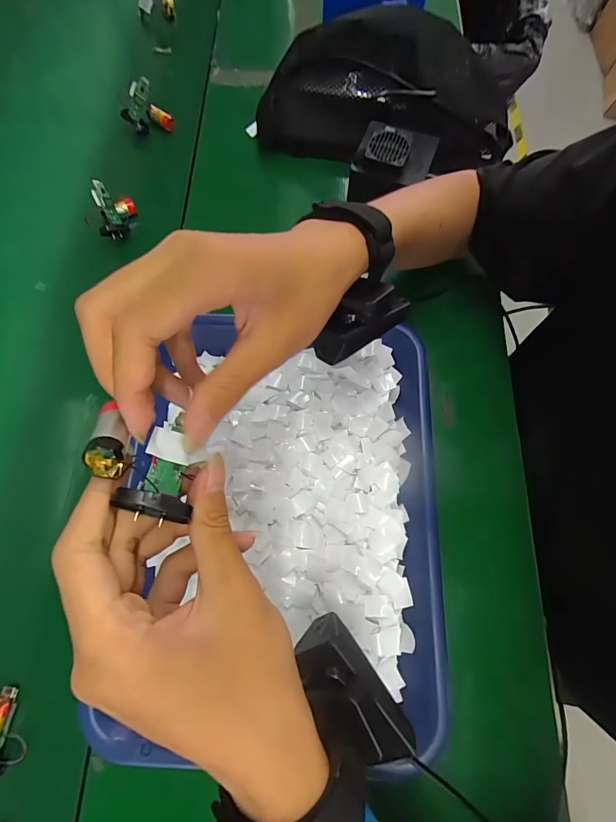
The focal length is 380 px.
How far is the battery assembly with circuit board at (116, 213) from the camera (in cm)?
40.8
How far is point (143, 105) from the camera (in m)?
0.444
